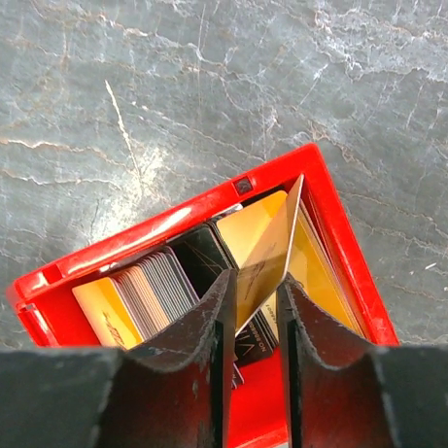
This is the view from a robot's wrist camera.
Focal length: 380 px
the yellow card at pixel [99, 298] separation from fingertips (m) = 0.100
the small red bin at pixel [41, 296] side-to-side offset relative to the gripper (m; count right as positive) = -0.102
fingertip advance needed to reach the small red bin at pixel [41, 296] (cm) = 1.1
